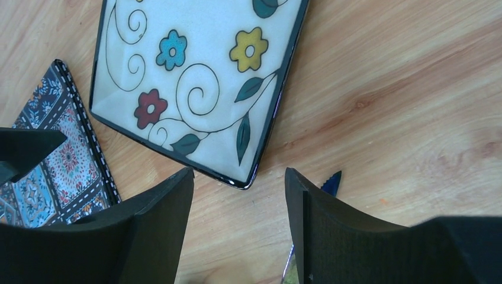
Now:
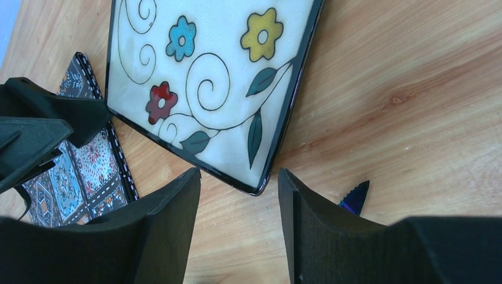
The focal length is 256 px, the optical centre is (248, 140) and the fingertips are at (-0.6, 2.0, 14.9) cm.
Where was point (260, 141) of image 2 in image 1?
[248, 142]
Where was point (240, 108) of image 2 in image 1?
[228, 112]
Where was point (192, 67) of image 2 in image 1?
[182, 76]
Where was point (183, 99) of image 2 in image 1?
[173, 105]
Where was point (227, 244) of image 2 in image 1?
[215, 239]
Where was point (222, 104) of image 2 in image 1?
[212, 109]
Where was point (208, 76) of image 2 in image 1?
[198, 84]
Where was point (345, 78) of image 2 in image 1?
[319, 87]
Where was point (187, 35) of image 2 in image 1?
[178, 47]
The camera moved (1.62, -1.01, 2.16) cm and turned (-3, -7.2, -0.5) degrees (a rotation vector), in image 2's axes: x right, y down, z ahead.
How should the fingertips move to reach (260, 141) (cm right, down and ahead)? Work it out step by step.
Same point in image 1: (248, 142)
Lens distortion: small
Corrected for the turn = (248, 142) rotated by (3, 7.2, 0.5) degrees = (280, 129)
Parallax in x = 280 - 260 = 20 px
Pixels from centre = 280 - 248 = 32 px
Depth = (focal length * move right - pixels from centre * move ahead) / parallax = (256 * 1.62 - 32 * 2.16) / 20 = (414.72 - 69.12) / 20 = 345.6 / 20 = 17.3 cm
Right of the camera = (x - centre x) * depth / focal length = (260 - 248) * 17.3 / 256 = 0.8 cm
Down from the camera = (y - centre y) * depth / focal length = (141 - 140) * 17.3 / 256 = 0.1 cm
From the fingertips = (right, down, depth) - fingertips = (0.8, 0.1, 17.3) - (-0.6, 2.0, 14.9) = (1.4, -1.9, 2.4) cm
Between the fingers? no
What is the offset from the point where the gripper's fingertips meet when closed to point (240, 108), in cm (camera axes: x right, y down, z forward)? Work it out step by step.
Same point in image 1: (228, 112)
Lens distortion: small
Corrected for the turn = (228, 112) rotated by (3, 7.2, 0.5) degrees = (261, 98)
Parallax in x = 261 - 240 = 21 px
Pixels from centre = 261 - 248 = 13 px
Depth = (focal length * move right - pixels from centre * move ahead) / parallax = (256 * 1.62 - 13 * 2.16) / 21 = (414.72 - 28.08) / 21 = 386.64 / 21 = 18.4 cm
Right of the camera = (x - centre x) * depth / focal length = (240 - 248) * 18.4 / 256 = -0.6 cm
Down from the camera = (y - centre y) * depth / focal length = (108 - 140) * 18.4 / 256 = -2.3 cm
From the fingertips = (right, down, depth) - fingertips = (-0.6, -2.3, 18.4) - (-0.6, 2.0, 14.9) = (0.0, -4.3, 3.5) cm
Between the fingers? no
